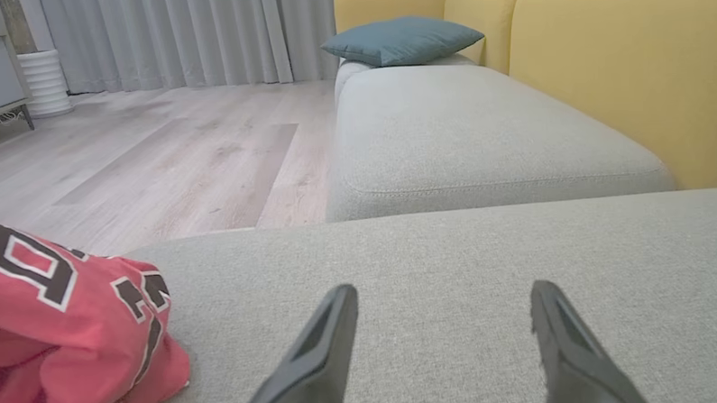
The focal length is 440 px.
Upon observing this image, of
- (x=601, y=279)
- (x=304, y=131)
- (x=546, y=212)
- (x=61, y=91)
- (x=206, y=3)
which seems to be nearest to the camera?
(x=601, y=279)

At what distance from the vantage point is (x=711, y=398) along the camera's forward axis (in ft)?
0.650

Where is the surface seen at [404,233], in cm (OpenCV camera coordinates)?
(4.5, 3.2, 43.1)

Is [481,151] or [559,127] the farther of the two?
[559,127]

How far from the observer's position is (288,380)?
0.076m

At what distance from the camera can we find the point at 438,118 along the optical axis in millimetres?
854

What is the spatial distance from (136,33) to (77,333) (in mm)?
4013

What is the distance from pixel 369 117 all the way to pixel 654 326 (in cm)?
76.2

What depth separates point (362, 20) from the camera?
2.827 metres

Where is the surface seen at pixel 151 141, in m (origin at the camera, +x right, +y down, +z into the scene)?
(-0.972, -0.273, 2.346)

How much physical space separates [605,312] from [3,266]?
321mm

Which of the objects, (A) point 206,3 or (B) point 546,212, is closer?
(B) point 546,212

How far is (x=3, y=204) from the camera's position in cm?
171.8

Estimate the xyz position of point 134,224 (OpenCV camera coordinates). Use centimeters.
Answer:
(-65.7, 7.6, 144.4)

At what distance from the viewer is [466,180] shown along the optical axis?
644mm

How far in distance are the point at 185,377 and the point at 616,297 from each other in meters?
0.289

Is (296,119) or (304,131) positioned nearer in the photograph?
(304,131)

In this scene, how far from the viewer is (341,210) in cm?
68.2

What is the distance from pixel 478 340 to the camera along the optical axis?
0.877 ft

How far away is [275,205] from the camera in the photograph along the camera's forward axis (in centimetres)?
148.5

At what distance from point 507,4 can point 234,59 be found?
2.618 meters

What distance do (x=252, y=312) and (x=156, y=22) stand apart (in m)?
3.846

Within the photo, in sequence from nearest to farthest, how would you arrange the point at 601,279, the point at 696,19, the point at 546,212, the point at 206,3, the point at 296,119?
the point at 601,279 < the point at 546,212 < the point at 696,19 < the point at 296,119 < the point at 206,3
